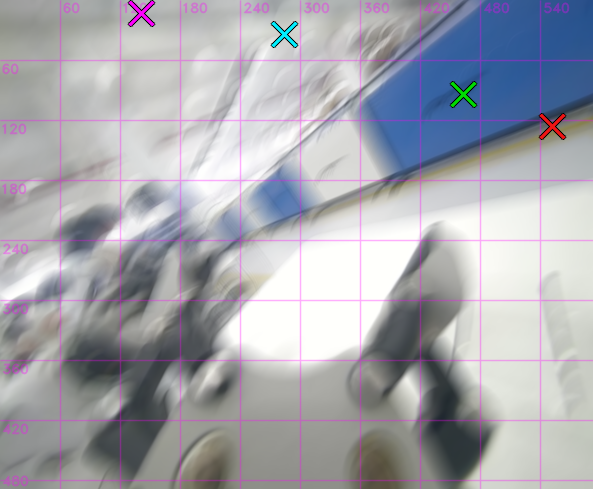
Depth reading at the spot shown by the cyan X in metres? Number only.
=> 3.78
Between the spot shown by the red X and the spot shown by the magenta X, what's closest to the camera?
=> spot shown by the red X
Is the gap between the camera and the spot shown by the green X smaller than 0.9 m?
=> no
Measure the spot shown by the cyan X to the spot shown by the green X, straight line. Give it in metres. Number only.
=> 3.75
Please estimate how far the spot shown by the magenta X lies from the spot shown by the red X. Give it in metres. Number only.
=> 4.31
